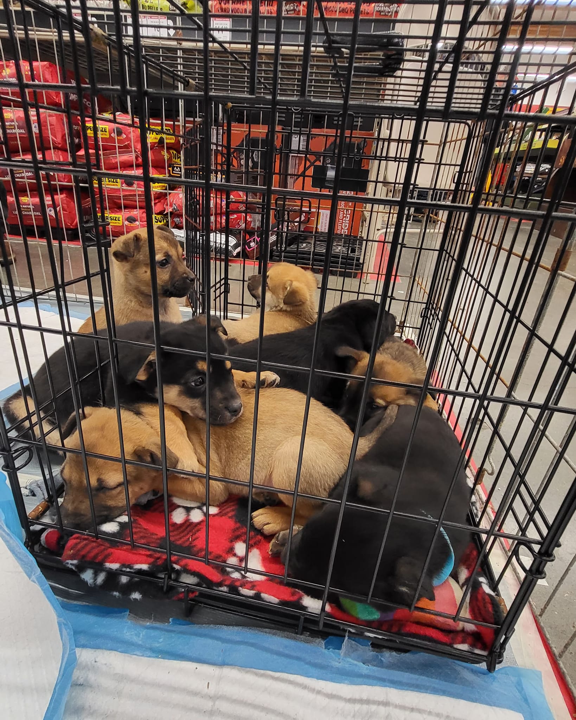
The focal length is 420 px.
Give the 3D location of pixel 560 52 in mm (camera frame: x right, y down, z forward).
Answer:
(1286, -1450, 2004)

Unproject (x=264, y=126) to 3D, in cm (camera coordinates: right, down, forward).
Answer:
(-27, -266, 483)

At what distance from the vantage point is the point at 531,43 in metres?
2.16

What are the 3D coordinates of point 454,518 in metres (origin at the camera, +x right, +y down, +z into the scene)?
(0.56, 0.53, 1.43)

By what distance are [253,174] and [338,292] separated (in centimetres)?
241

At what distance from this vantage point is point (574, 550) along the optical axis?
6.03 ft

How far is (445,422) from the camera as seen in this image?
6.36 ft

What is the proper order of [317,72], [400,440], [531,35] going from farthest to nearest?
1. [317,72]
2. [531,35]
3. [400,440]

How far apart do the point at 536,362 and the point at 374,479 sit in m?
2.97

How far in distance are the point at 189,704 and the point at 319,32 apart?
2693 millimetres

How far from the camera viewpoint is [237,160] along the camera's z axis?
3926mm

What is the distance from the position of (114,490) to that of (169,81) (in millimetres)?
4215

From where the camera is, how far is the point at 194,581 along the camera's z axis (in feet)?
4.54

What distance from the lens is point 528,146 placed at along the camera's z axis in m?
1.80

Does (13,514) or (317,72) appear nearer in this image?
(13,514)

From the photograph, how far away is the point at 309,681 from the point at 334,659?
10cm

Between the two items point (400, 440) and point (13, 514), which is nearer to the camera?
point (13, 514)

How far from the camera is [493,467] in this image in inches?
86.5

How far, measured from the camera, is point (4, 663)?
108 centimetres

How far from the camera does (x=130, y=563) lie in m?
1.40

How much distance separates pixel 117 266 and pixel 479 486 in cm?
252

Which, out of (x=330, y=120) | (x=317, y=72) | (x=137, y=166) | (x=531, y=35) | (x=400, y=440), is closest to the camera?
(x=400, y=440)
